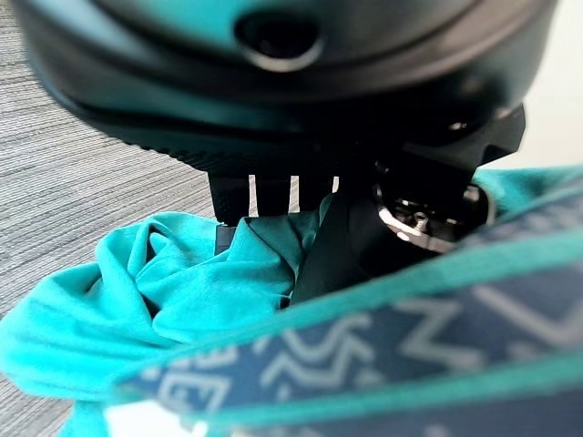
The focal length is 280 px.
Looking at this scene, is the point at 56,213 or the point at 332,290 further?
the point at 56,213

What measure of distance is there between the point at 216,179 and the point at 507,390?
9.4cm

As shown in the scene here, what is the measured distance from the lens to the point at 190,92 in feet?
0.153

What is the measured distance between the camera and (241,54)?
0.143 ft

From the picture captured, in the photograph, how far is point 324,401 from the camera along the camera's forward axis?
48 mm

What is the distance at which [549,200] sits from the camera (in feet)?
0.198

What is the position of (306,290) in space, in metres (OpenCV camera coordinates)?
(0.001, 0.018, 0.080)

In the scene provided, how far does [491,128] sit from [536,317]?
4.4cm

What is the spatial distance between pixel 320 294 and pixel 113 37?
6.4cm

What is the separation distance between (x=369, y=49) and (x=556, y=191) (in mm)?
59

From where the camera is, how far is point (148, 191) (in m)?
0.559

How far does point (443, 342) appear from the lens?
0.045 metres

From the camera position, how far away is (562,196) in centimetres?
6.1

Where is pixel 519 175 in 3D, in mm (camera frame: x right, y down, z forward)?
(64, -16, 83)

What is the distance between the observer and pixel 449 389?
1.72 inches

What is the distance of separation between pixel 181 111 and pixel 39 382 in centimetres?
12.4

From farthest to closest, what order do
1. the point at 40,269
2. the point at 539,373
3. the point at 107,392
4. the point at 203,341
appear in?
1. the point at 40,269
2. the point at 107,392
3. the point at 203,341
4. the point at 539,373

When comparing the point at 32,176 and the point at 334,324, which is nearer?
the point at 334,324

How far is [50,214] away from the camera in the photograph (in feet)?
1.509

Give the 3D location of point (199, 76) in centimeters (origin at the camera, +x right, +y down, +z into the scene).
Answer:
(-1.7, -2.5, 4.4)

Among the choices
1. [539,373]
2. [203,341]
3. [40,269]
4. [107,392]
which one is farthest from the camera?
[40,269]

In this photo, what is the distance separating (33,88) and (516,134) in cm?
69.6

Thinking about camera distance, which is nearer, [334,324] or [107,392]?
[334,324]
